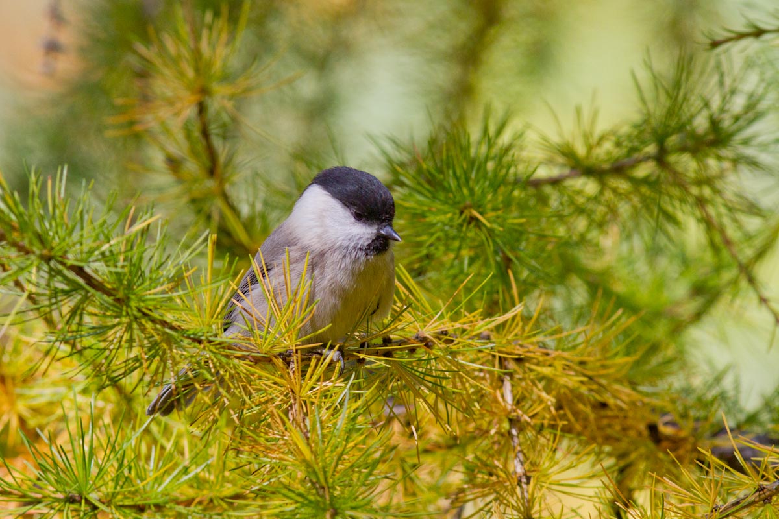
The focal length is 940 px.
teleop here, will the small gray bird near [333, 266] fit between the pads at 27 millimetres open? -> No.
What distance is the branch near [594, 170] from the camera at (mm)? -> 311 millimetres.
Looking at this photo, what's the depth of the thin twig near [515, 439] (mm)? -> 261 millimetres.
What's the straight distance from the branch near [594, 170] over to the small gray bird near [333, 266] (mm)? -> 94 millimetres.
